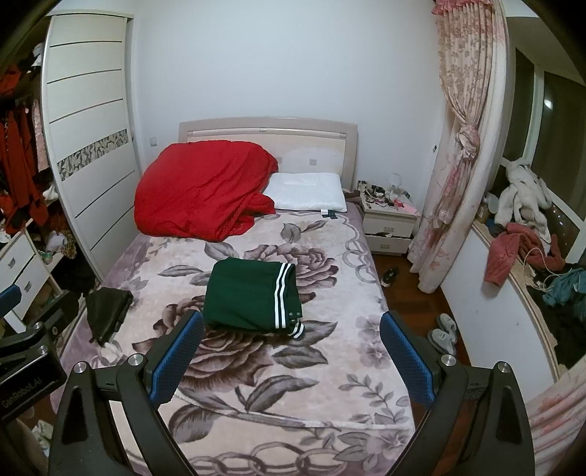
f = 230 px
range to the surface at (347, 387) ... 587 mm
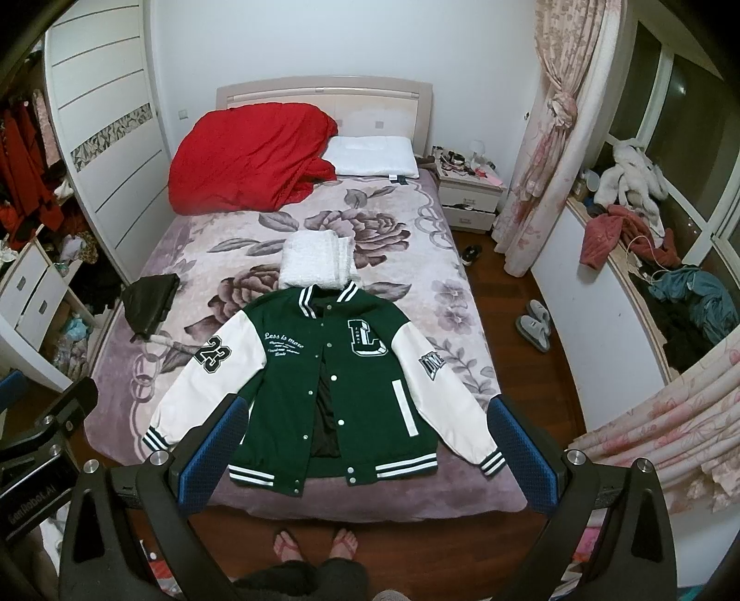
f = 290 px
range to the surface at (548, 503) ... 58 mm
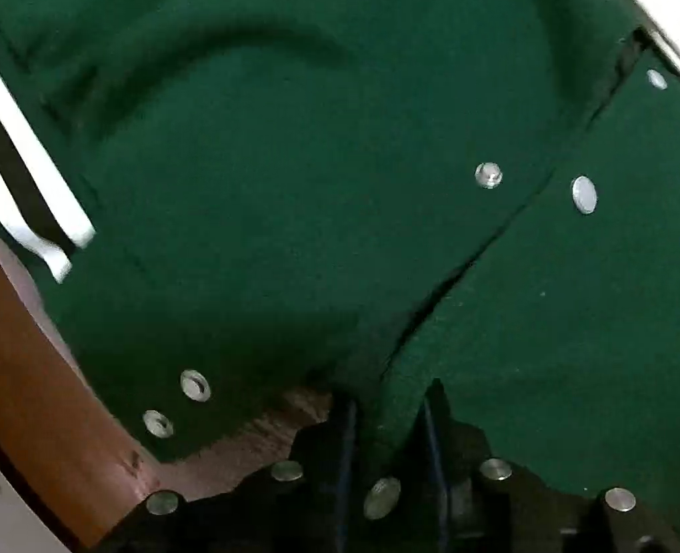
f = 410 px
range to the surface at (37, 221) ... 120 mm
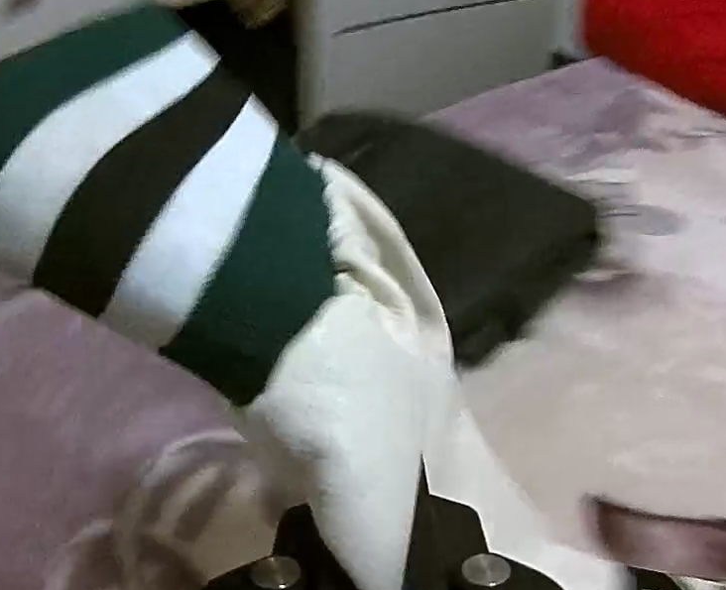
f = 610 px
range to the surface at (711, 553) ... 331 mm
